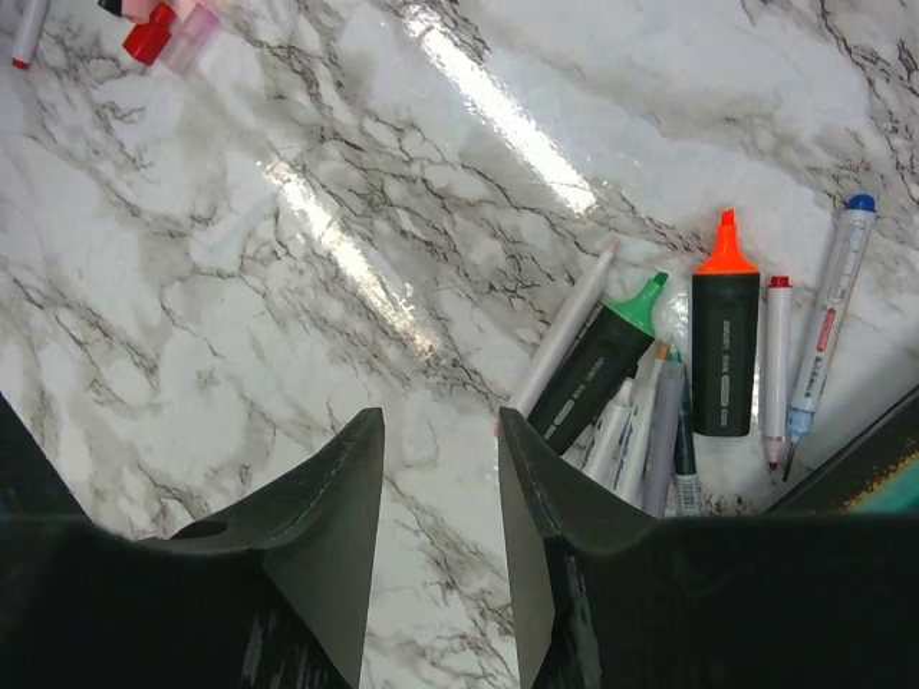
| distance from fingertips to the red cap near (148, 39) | 30.1 centimetres |
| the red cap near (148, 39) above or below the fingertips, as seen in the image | above |
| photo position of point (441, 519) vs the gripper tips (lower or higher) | lower |
